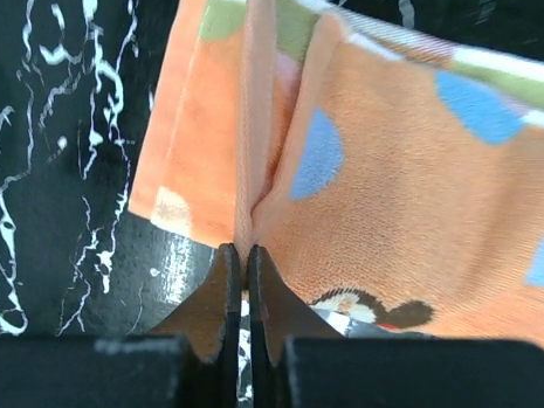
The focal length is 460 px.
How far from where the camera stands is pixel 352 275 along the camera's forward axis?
0.223m

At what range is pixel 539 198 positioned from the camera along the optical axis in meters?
0.208

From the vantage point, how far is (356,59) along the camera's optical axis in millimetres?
208

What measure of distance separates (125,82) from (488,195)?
18.9cm

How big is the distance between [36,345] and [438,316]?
0.218 m

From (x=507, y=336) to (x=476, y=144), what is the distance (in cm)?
9.3

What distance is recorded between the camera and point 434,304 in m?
0.223

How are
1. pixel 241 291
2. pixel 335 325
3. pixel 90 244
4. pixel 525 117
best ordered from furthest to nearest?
pixel 90 244 > pixel 335 325 > pixel 525 117 > pixel 241 291

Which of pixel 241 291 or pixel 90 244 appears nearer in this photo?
pixel 241 291

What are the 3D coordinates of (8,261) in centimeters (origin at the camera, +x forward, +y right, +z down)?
(27.6, -16.4, 3.6)

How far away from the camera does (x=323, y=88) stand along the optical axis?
21.1 centimetres

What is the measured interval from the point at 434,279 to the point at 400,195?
4.3 centimetres

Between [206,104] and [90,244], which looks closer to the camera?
[206,104]

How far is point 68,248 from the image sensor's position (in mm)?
267

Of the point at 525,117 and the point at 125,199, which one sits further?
the point at 125,199

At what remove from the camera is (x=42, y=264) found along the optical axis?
0.272 m

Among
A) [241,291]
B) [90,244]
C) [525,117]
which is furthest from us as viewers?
[90,244]

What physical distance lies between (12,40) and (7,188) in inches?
3.37

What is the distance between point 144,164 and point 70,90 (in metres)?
0.061

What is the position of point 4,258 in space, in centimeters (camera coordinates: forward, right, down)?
(27.6, -16.7, 3.4)

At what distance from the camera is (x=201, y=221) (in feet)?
0.786

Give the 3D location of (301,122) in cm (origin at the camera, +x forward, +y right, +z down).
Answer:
(21.1, 1.3, -3.8)

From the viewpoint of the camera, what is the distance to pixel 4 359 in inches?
1.29
